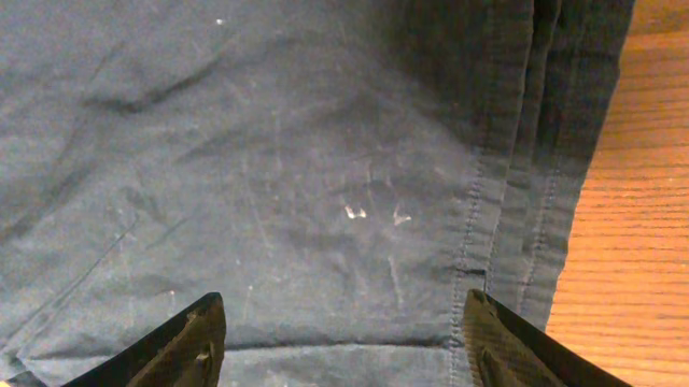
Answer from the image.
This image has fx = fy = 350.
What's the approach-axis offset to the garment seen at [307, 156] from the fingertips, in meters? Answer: Approximately 0.081 m
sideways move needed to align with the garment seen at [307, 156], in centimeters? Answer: 1.6 cm to the left
